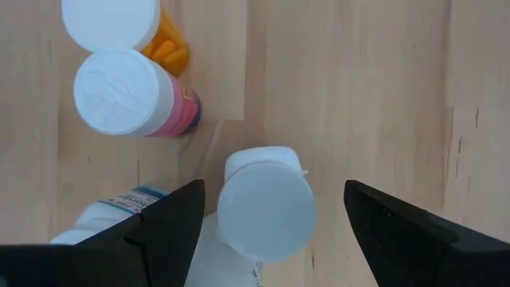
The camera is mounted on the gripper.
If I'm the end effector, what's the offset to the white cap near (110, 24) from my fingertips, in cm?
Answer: left 7.7, up 6.7 and forward 3.6
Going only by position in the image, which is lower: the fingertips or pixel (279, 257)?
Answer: pixel (279, 257)
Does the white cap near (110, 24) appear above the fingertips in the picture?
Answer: yes
